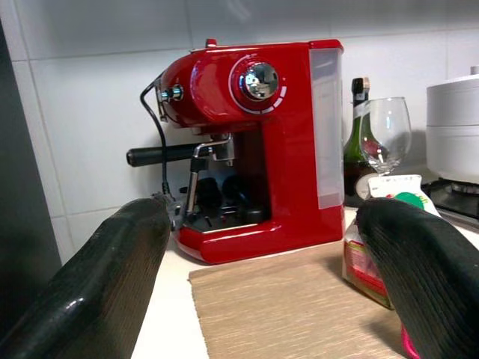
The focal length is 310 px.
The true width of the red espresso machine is 313 mm.
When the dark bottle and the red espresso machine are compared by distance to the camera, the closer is the red espresso machine.
